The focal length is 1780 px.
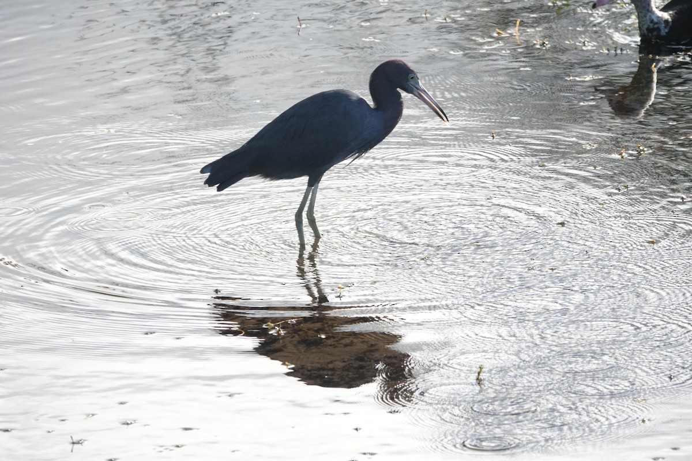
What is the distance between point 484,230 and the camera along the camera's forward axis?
41.8 ft

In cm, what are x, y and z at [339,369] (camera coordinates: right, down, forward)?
(-3, 75, 961)

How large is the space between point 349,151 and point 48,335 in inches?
138

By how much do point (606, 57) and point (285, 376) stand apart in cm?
1170

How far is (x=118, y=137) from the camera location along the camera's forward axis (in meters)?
17.0

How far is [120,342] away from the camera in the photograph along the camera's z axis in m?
10.2

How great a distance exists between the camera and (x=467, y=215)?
1322 centimetres

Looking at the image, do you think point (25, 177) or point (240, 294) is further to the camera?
point (25, 177)

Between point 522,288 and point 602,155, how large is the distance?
428cm

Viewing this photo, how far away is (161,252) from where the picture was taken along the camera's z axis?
12680 millimetres

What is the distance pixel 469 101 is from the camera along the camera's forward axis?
704 inches

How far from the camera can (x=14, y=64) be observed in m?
21.1

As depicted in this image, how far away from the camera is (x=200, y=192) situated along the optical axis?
14719 millimetres

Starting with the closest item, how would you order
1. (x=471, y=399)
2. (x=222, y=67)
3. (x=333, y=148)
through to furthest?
1. (x=471, y=399)
2. (x=333, y=148)
3. (x=222, y=67)

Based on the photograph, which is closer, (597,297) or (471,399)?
(471,399)

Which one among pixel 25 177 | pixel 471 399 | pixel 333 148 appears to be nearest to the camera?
pixel 471 399

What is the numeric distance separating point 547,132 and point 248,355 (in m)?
6.86

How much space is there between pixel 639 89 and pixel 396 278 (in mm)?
7260

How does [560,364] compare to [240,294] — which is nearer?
[560,364]

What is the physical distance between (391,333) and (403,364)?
27.3 inches

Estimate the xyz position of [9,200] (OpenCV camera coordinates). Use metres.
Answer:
(-2.74, -0.25, 14.52)

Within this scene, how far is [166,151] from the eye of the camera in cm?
1641

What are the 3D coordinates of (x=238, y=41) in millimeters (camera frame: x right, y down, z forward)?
(-1343, -2365, 22234)
